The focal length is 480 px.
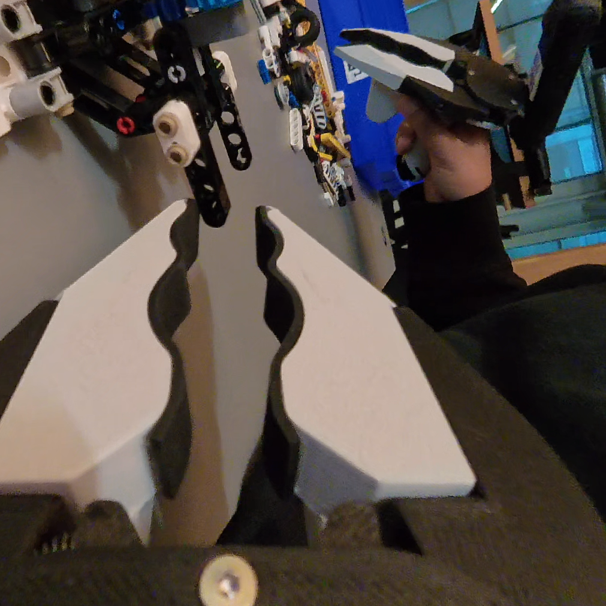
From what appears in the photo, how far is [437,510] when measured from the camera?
0.222 feet

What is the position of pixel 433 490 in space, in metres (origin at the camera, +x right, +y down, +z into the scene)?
(0.016, 0.024, 0.069)

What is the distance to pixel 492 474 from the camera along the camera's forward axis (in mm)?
72

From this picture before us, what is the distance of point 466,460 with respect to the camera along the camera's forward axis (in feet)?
0.240

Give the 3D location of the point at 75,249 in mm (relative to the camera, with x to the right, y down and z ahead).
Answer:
(-63, -16, 124)

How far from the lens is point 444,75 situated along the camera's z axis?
0.407 metres

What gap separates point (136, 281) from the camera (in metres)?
0.097

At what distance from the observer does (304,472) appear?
0.248 ft

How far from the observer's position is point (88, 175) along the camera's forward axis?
0.134m

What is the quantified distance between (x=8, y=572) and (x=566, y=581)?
0.062 metres

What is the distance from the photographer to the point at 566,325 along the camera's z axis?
328mm

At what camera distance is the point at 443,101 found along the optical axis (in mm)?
390

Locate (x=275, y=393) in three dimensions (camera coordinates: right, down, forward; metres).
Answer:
(-0.005, 0.014, 0.079)
